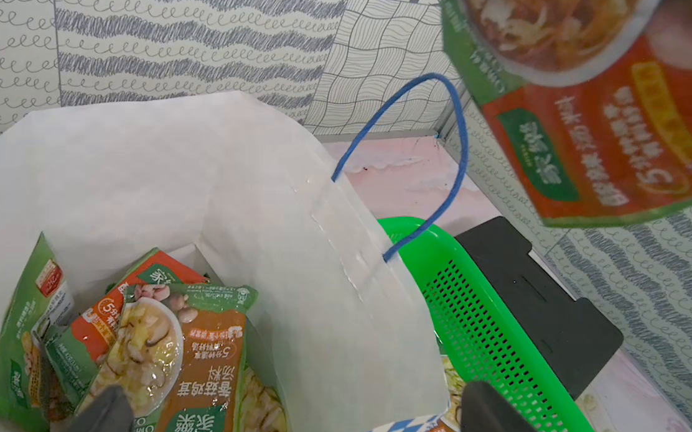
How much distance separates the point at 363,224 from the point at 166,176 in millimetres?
180

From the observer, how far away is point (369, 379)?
300 millimetres

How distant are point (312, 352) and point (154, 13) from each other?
0.45 meters

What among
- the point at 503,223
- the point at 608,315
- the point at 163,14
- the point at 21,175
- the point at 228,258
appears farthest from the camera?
the point at 608,315

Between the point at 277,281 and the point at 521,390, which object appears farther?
the point at 521,390

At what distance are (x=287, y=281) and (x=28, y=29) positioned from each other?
0.43 metres

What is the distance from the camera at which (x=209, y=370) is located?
0.34 meters

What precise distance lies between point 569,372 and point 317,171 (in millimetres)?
440

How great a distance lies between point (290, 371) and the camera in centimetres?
39.4

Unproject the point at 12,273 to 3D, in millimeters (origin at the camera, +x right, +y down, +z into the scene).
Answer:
(-239, 39, 278)

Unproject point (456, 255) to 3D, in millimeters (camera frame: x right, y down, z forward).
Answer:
(144, 47, 594)

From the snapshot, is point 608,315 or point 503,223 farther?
point 608,315

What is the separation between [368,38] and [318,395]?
22.52 inches

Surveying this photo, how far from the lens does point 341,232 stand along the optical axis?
1.053 ft

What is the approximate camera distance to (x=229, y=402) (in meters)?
0.33

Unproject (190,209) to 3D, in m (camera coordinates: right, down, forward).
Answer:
(-0.157, -0.007, 0.405)

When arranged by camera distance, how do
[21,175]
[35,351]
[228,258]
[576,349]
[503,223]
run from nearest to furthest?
[21,175], [35,351], [228,258], [576,349], [503,223]

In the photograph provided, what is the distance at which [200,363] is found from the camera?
0.34 metres

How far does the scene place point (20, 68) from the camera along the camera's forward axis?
47.1 cm

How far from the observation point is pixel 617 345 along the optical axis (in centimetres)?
64.9

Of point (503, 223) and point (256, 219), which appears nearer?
point (256, 219)

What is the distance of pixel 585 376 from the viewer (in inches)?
23.01

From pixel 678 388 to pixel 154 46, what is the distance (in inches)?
37.43
